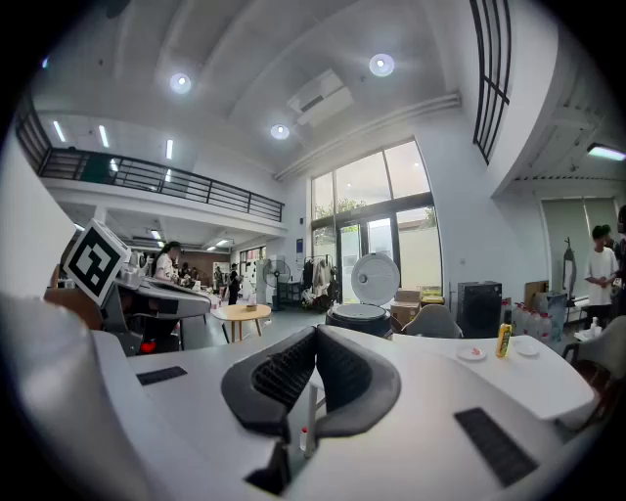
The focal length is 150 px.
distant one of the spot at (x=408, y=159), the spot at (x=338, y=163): the spot at (x=338, y=163)
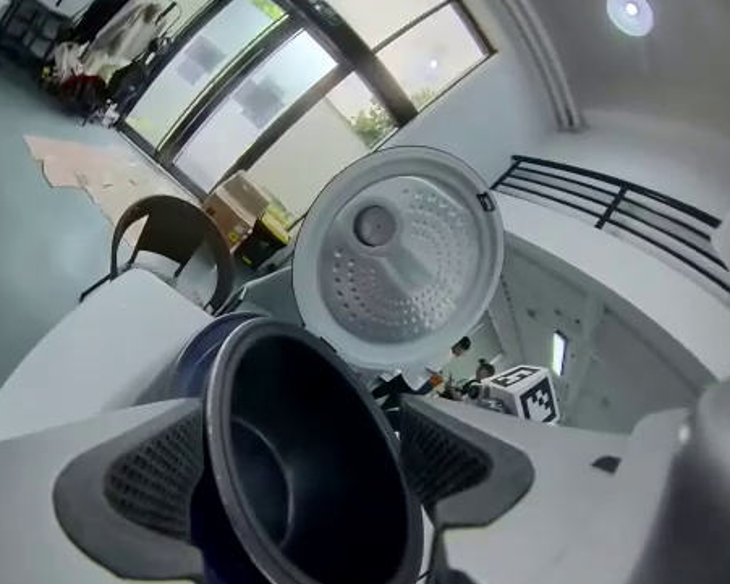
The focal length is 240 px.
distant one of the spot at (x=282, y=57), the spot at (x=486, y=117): the spot at (x=486, y=117)
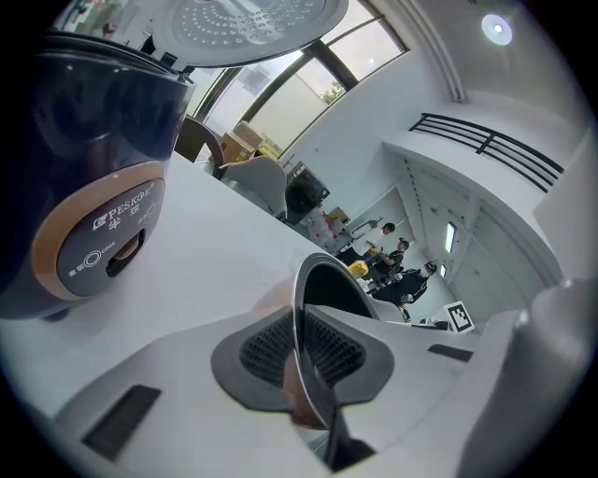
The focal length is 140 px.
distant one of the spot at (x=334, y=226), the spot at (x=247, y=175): the spot at (x=334, y=226)
